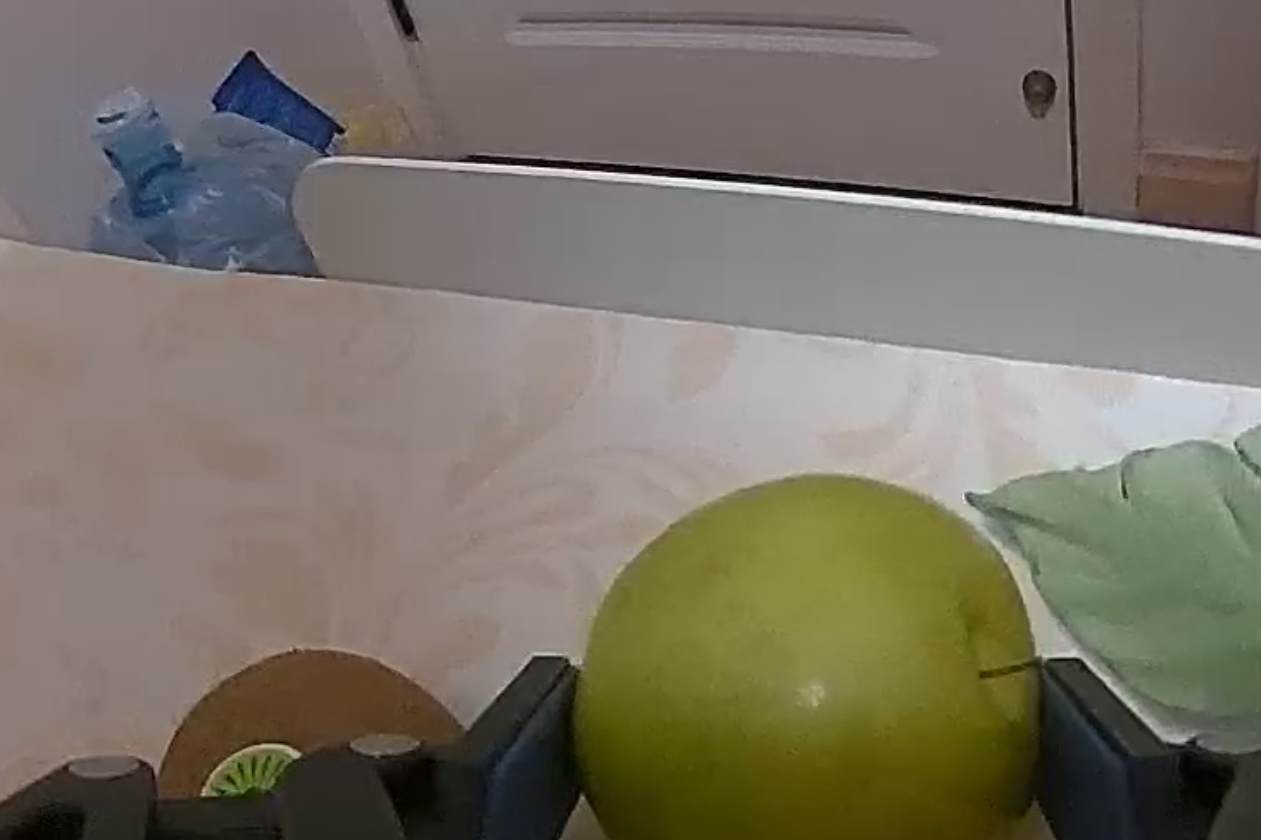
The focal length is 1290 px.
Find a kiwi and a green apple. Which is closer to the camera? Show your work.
Kiwi: pixel (299, 702), depth ≈ 15.4 cm
Green apple: pixel (808, 697), depth ≈ 11.3 cm
Depths: 11.3 < 15.4
Closer to the camera: green apple
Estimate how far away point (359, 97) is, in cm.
146.6
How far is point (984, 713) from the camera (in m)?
0.117
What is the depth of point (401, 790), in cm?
9.9
